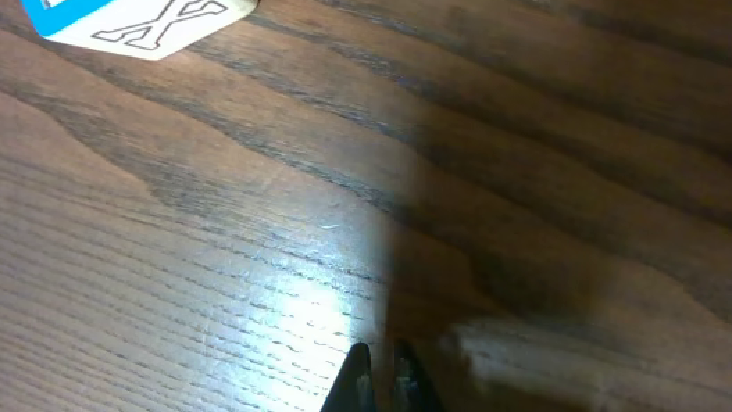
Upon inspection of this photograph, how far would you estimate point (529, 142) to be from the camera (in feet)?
0.305

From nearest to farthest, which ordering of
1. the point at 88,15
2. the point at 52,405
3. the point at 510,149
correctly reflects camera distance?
the point at 88,15
the point at 510,149
the point at 52,405

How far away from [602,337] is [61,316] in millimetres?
139

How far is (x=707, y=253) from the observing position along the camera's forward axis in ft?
0.297

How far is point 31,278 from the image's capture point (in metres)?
0.123

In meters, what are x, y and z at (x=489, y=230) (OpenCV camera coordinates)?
(0.027, 0.005, 0.098)

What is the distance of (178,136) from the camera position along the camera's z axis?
0.107 meters

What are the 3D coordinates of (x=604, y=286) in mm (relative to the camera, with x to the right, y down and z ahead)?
(51, 17, 95)

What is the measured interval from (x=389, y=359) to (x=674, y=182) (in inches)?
2.85

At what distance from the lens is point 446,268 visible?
0.101 meters

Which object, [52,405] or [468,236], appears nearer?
[468,236]

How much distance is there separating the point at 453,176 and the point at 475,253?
1.8 centimetres

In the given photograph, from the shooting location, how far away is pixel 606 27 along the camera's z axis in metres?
0.087

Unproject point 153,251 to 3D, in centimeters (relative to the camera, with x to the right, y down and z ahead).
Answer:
(-5.4, 1.2, 11.5)

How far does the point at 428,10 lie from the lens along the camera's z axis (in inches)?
3.63

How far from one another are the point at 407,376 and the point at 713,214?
2.74 inches

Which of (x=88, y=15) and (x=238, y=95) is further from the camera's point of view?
(x=238, y=95)

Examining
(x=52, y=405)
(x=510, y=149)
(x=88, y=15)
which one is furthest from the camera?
(x=52, y=405)

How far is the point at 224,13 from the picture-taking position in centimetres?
9.3

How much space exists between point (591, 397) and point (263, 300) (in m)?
0.080

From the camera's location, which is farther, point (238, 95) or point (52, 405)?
point (52, 405)

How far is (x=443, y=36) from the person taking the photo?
0.303 feet
